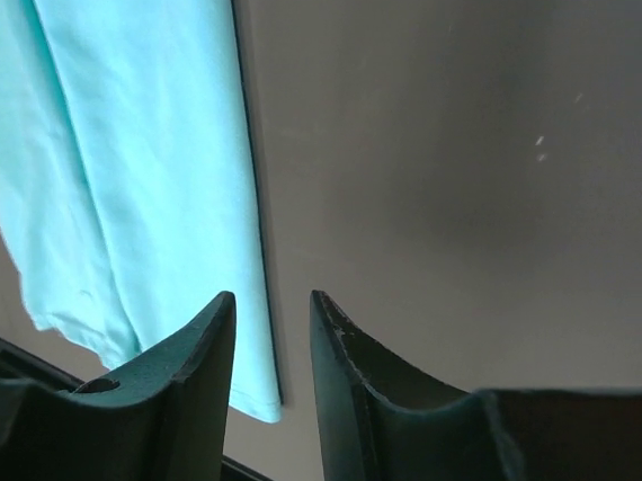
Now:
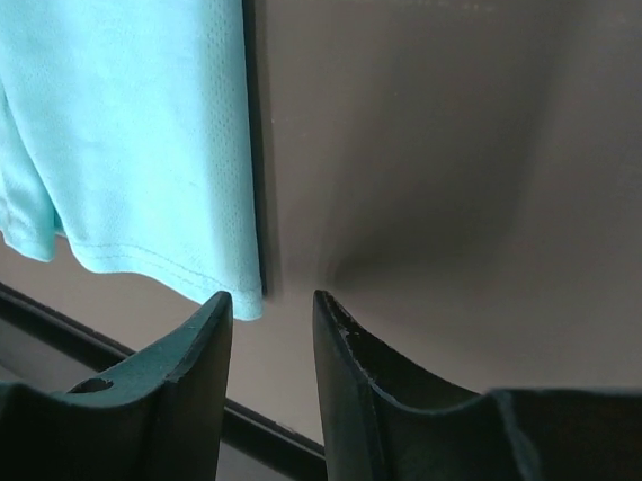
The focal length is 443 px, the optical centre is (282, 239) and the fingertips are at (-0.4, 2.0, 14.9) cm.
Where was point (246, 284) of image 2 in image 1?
[270, 399]
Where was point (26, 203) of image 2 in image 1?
[119, 339]
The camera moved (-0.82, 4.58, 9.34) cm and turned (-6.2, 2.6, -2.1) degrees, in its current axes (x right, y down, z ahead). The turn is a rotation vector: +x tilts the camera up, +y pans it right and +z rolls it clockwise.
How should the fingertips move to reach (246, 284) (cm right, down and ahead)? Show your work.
In image 1: (270, 399)
Lens distortion: small
Corrected for the turn = (270, 399) rotated by (6.2, -2.6, 2.1) degrees = (246, 346)
Shift in y = 346 - 284 = 62 px
Pixels from centre = 346 - 239 = 107 px
Depth = (focal length × move down - pixels from centre × move ahead) / shift = (443 × 4.58 - 107 × 9.34) / 62 = (2028.94 - 999.38) / 62 = 1029.56 / 62 = 16.6 cm
Right of the camera = (x - centre x) × depth / focal length = (246 - 282) × 16.6 / 443 = -1.3 cm
Down from the camera = (y - centre y) × depth / focal length = (284 - 239) × 16.6 / 443 = 1.7 cm
Offset = (right, down, depth) - fingertips = (-1.3, 1.7, 16.6) - (-0.4, 2.0, 14.9) = (-0.9, -0.3, 1.7) cm
Would closing now pinch that exact spot? maybe
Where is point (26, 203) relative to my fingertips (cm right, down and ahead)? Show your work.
In image 1: (119, 339)
Lens distortion: small
Corrected for the turn = (119, 339) rotated by (6.2, -2.6, 2.1) degrees = (96, 285)
Shift in y = 285 - 203 = 82 px
Pixels from centre = 285 - 239 = 46 px
Depth = (focal length × move down - pixels from centre × move ahead) / shift = (443 × 4.58 - 46 × 9.34) / 82 = (2028.94 - 429.64) / 82 = 1599.3 / 82 = 19.5 cm
Right of the camera = (x - centre x) × depth / focal length = (26 - 282) × 19.5 / 443 = -11.3 cm
Down from the camera = (y - centre y) × depth / focal length = (203 - 239) × 19.5 / 443 = -1.6 cm
Offset = (right, down, depth) - fingertips = (-11.3, -1.6, 19.5) - (-0.4, 2.0, 14.9) = (-10.9, -3.6, 4.6) cm
Would closing now pinch that exact spot? no
